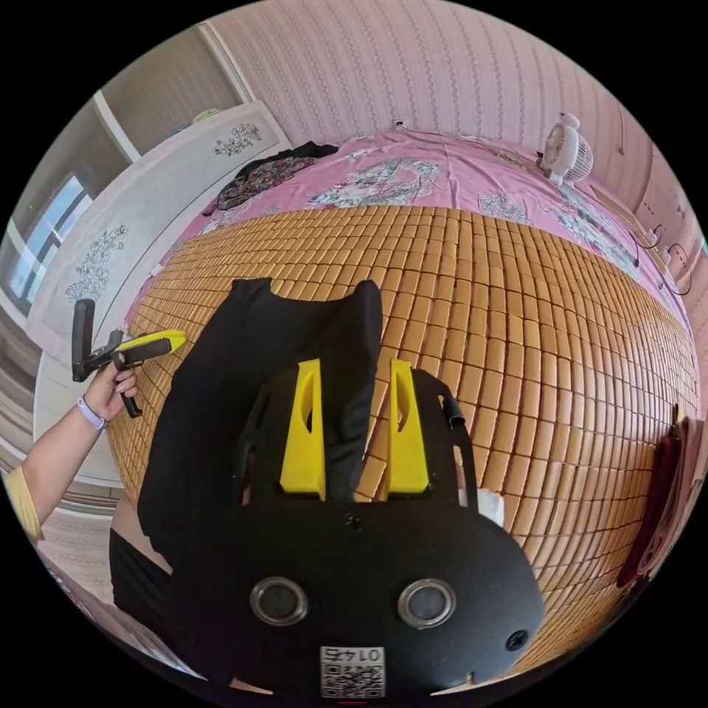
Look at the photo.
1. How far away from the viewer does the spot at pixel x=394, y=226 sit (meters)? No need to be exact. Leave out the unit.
0.34
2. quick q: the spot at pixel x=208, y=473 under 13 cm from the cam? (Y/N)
N.
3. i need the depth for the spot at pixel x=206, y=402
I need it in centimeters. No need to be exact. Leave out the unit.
26
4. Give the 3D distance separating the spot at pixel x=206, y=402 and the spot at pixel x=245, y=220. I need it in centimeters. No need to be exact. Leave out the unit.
62
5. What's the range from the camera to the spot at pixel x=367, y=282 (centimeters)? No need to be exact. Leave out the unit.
27
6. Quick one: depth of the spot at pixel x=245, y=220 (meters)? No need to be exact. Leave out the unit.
0.55
